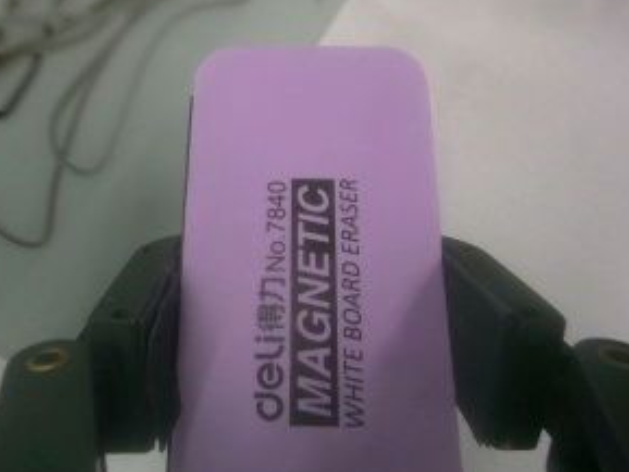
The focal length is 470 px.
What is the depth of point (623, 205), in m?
0.168
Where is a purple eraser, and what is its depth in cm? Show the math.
Position in the image: (318, 420)
Endpoints: (183, 275), (440, 275)
Apparent size = 440 - 183 = 257 px
Actual size ≈ 4.4 cm
Depth = focal length * actual size / apparent size = 470 * 4.4 / 257 = 8.0 cm
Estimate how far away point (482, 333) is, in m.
0.070
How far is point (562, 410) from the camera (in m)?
0.063
